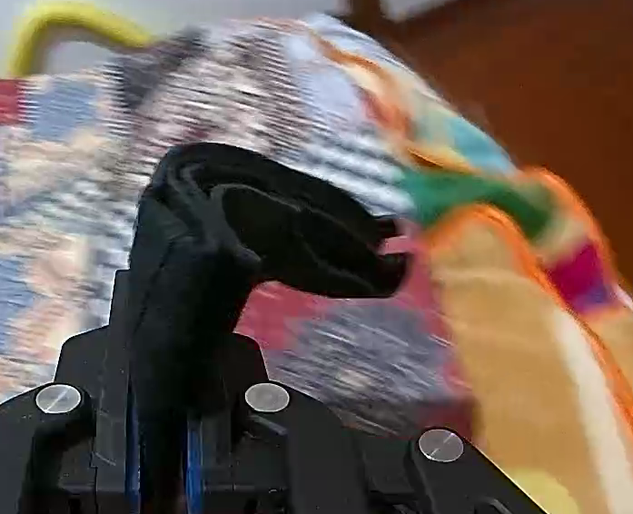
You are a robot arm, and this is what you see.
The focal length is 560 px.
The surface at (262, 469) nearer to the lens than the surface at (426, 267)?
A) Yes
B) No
A) Yes

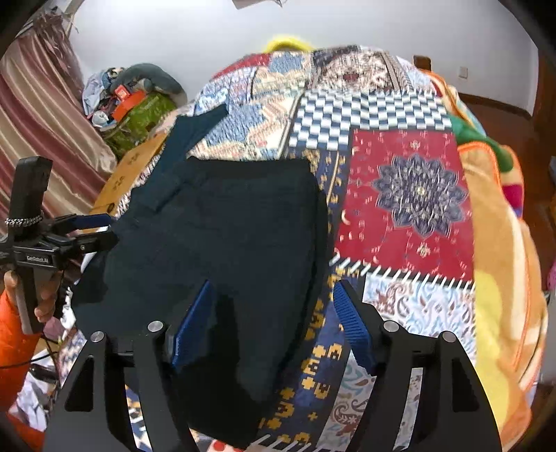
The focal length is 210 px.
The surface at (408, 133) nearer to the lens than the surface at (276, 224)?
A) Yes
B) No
B) No

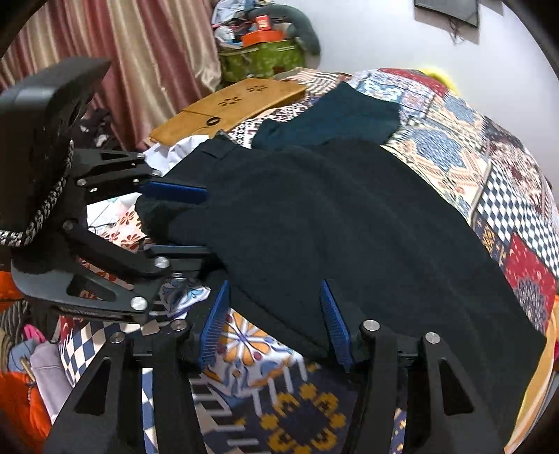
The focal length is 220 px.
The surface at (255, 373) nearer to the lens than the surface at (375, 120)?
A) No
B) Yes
B) Yes

